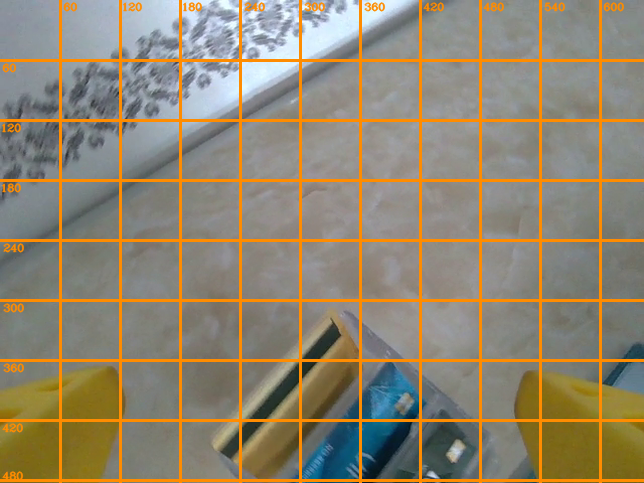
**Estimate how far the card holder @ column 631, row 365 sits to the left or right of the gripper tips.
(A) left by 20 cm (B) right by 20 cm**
B

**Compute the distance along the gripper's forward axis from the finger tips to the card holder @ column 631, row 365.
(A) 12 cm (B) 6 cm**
A

